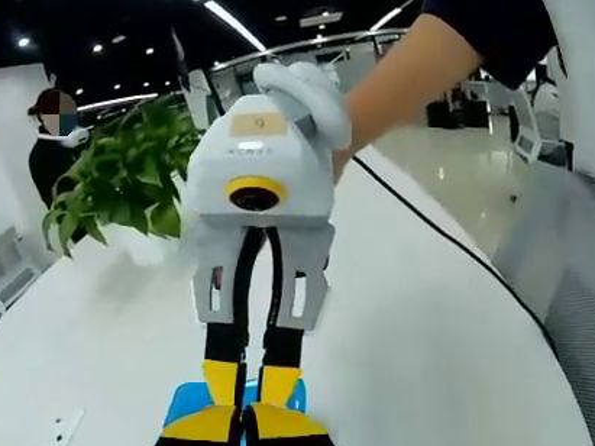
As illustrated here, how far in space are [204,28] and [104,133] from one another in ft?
15.818

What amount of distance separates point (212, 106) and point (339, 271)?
5.605 ft

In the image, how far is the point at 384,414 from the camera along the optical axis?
23.2 centimetres

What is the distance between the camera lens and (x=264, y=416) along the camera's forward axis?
0.090m

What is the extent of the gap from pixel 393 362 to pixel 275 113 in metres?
0.268

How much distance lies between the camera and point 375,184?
2.502 feet

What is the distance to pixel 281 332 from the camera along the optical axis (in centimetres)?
16.2

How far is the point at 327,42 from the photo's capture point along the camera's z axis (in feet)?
17.306

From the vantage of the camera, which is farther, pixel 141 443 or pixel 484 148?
pixel 484 148

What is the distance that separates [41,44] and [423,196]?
3.976 meters

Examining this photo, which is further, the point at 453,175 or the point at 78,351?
the point at 453,175

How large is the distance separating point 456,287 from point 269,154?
1.140 ft

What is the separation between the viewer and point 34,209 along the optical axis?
2174mm

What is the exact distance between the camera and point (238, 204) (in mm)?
143

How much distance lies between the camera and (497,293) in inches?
13.17

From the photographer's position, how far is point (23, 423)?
9.08 inches

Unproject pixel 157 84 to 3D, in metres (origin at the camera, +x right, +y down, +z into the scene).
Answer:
(-2.242, -2.458, 4.455)

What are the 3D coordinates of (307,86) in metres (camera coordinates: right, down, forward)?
(0.007, -0.064, 0.133)

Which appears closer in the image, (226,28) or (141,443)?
(141,443)

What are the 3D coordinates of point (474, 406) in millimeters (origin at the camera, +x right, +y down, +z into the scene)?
(175, 156, 212)

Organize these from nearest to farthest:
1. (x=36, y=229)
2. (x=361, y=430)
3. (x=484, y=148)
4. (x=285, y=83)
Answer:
1. (x=285, y=83)
2. (x=361, y=430)
3. (x=36, y=229)
4. (x=484, y=148)

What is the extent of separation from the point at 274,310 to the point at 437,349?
0.220 metres

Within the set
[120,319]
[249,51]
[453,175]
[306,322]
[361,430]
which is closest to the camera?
[306,322]
